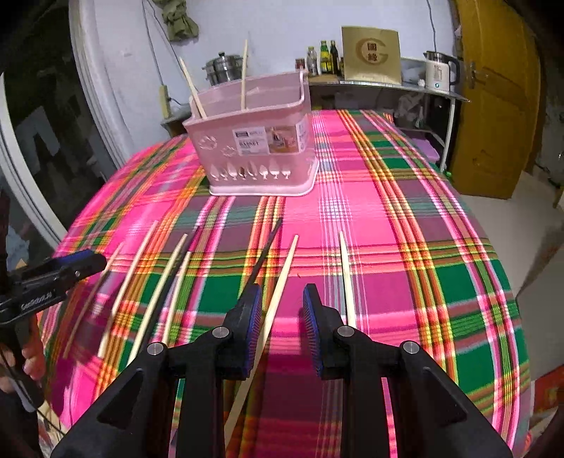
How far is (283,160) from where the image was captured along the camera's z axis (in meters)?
0.227

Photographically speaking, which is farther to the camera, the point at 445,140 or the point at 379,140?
the point at 445,140

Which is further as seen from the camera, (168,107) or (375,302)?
(168,107)

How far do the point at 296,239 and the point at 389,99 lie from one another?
1453mm

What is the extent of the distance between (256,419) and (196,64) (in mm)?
1861

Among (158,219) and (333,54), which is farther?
(333,54)

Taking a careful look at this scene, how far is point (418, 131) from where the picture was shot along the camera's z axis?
1123 millimetres

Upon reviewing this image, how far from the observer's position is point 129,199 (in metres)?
0.347

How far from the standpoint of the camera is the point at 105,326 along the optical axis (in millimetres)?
165

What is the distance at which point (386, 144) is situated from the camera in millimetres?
317

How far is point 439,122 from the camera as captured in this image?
992 millimetres

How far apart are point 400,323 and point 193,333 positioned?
0.532 feet

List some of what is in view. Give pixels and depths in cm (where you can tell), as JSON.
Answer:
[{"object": "kettle", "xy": [438, 70]}, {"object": "pale chopstick", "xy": [284, 276], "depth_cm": 17.9}, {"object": "pink utensil basket", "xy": [254, 141], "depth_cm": 21.7}, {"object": "table", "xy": [458, 282], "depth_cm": 13.9}, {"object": "black chopstick", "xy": [268, 247], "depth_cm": 20.5}]

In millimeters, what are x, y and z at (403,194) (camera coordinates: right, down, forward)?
(145, -50, 224)

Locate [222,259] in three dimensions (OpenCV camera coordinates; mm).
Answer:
(-57, 22, 205)

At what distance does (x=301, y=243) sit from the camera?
0.663 feet

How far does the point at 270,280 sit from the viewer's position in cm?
18.0

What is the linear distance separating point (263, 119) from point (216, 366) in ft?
0.685
